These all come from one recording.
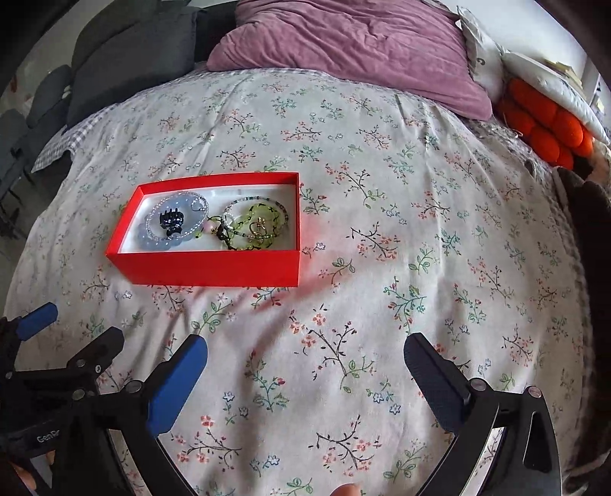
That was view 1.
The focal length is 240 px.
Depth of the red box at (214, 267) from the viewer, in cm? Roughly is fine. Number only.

18

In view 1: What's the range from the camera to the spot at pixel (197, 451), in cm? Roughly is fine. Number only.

13

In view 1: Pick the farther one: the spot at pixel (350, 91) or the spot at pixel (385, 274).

spot at pixel (350, 91)

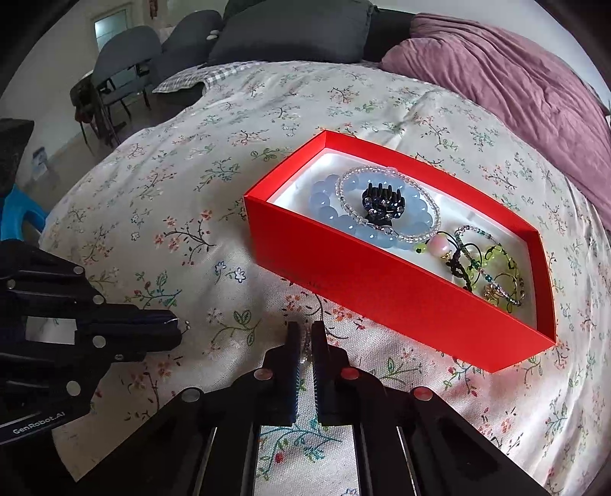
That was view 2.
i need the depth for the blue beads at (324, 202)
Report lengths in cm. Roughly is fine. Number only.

12

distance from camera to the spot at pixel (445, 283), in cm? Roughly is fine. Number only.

8

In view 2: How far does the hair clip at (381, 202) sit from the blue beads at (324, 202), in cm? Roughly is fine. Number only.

3

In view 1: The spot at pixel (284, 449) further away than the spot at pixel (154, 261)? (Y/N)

N

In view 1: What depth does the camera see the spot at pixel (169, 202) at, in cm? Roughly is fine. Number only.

20

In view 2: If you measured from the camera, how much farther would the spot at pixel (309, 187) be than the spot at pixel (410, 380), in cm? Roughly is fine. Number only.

2

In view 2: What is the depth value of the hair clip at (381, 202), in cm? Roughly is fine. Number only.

12

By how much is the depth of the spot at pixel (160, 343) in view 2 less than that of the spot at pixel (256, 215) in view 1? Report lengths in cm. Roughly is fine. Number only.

10

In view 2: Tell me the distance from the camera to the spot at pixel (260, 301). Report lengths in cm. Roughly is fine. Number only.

14

